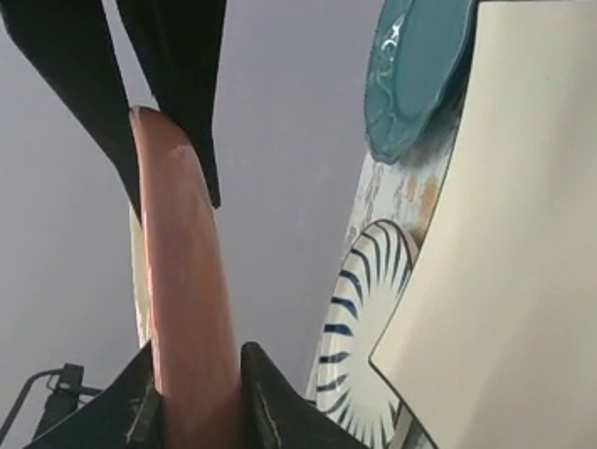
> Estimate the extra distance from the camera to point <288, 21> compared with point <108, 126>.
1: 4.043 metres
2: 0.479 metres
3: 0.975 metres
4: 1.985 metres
2
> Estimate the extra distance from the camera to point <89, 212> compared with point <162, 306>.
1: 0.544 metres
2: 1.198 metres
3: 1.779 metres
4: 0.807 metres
1
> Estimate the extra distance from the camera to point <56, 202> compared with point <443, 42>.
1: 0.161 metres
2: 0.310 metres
1
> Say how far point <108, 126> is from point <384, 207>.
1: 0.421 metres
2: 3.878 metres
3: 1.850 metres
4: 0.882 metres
1
